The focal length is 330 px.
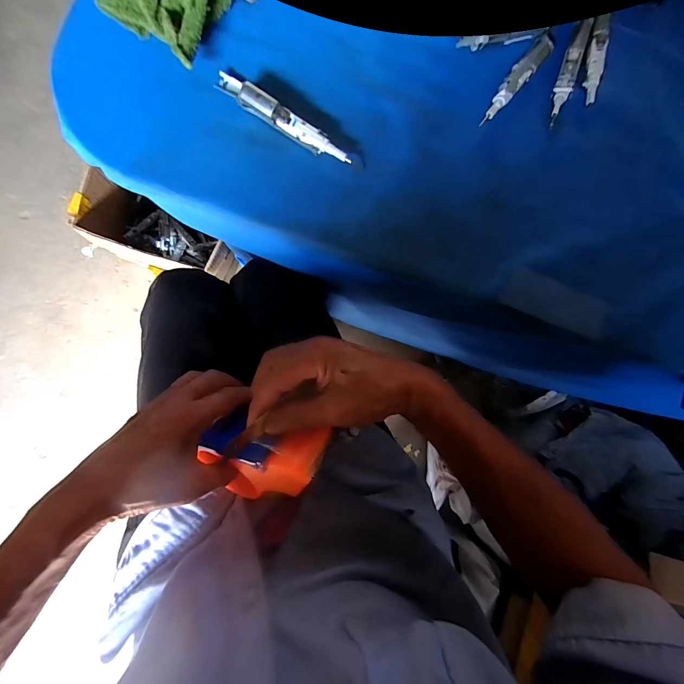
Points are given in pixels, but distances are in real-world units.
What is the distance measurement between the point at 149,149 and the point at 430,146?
26.1 centimetres

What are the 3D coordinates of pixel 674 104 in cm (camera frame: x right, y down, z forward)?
(37.5, -26.8, 37.4)

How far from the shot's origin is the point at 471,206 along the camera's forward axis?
32.4 cm

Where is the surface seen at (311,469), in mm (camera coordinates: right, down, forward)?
(-25, 102, 267)

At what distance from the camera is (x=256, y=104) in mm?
291

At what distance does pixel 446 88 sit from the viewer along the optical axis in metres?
0.334

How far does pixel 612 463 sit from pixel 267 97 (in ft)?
3.172

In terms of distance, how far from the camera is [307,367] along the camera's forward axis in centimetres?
26.1

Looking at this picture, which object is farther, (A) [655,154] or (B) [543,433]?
(B) [543,433]

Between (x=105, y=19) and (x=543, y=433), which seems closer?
(x=105, y=19)

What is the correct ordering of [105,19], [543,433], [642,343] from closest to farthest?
[105,19], [642,343], [543,433]

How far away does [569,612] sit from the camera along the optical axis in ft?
0.752

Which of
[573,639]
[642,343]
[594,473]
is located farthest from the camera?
[594,473]

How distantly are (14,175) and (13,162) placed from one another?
0.031 metres

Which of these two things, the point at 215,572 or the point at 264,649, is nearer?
the point at 264,649

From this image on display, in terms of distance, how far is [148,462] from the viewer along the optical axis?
0.253 meters

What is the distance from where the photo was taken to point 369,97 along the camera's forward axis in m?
0.328

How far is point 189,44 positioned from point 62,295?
2.702 feet

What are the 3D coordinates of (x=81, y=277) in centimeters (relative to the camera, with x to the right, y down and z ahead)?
(-66.7, -16.5, 84.9)

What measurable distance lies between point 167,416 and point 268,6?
1.289ft

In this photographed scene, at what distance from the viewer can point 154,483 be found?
0.254 meters

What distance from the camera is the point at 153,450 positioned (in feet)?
0.839

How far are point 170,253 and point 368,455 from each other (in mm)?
742
